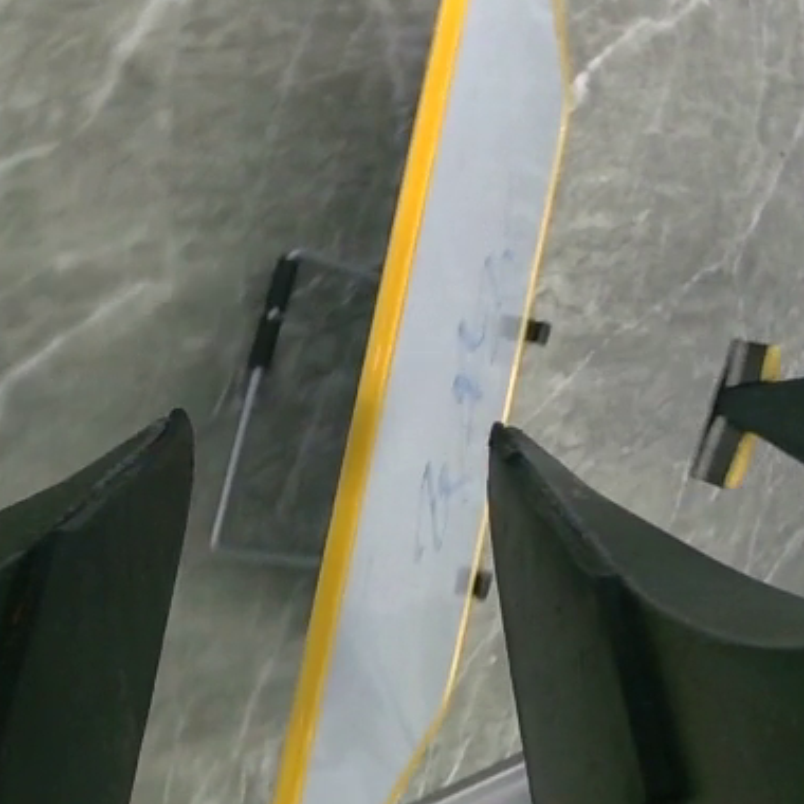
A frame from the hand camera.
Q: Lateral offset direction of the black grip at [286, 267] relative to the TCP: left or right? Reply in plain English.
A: To reach the black grip at [286, 267], the hand has to go left.
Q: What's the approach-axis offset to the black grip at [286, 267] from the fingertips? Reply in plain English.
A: The approach depth from the fingertips to the black grip at [286, 267] is about 20.0 cm.
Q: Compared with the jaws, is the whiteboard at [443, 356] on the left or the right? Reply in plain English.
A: Relative to my fingers, the whiteboard at [443, 356] is on my right.
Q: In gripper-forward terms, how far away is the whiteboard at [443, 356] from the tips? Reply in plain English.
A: Ignoring sideways offset, the whiteboard at [443, 356] is ahead of the fingertips along the tool axis by 8.6 cm.
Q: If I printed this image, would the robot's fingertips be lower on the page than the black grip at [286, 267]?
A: Yes.
